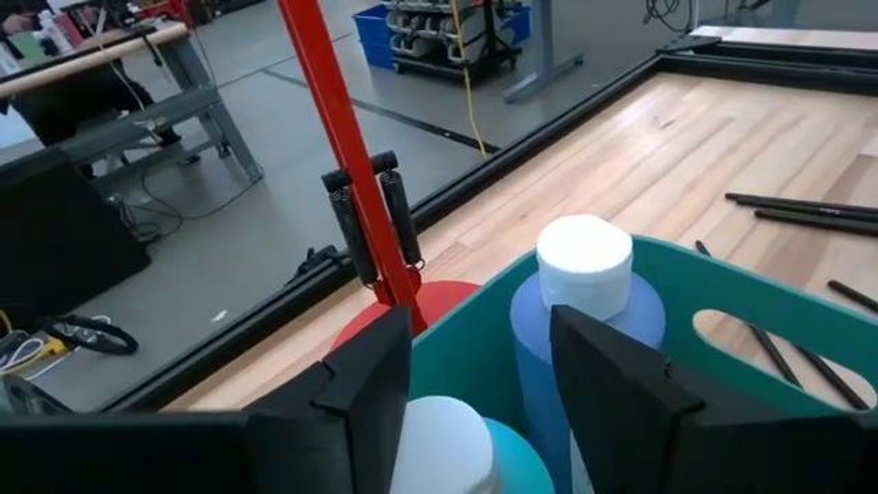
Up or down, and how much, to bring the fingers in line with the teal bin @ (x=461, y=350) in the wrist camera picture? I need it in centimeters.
5.0 centimetres down

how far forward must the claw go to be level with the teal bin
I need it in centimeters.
6.7 centimetres

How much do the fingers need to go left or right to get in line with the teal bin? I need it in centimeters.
0.2 centimetres to the left

